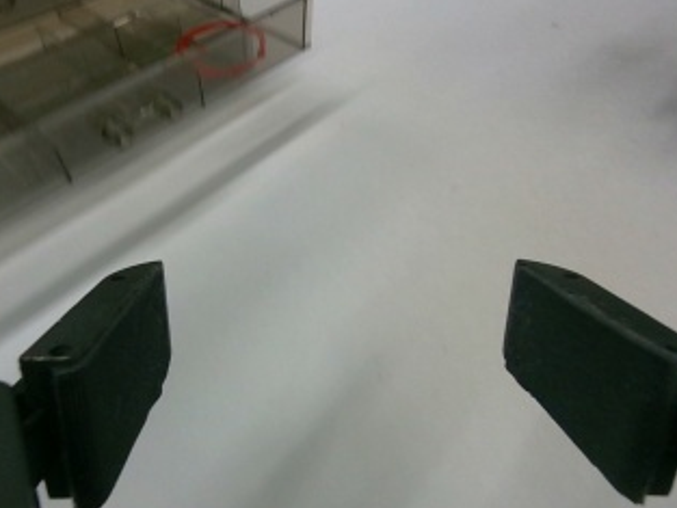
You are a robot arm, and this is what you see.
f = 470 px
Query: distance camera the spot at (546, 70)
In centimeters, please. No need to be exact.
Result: 33cm
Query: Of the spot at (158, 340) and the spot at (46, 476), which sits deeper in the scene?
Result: the spot at (158, 340)
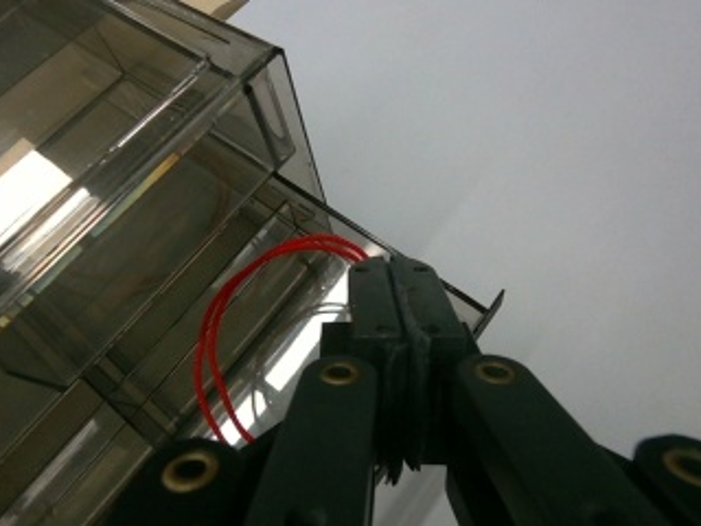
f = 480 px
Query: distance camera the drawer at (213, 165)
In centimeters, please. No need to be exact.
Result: 12cm
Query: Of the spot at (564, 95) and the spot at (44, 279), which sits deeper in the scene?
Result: the spot at (564, 95)
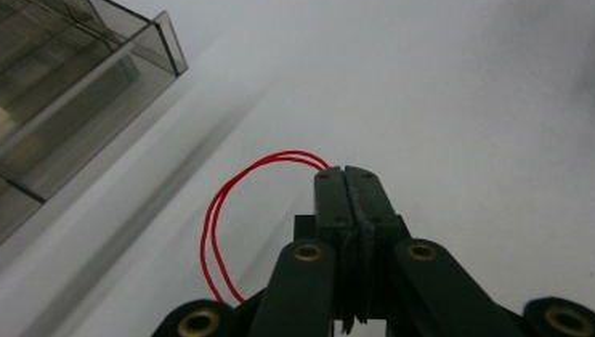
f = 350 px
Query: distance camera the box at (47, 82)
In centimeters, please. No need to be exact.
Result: 17cm
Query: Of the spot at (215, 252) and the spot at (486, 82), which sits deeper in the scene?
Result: the spot at (486, 82)
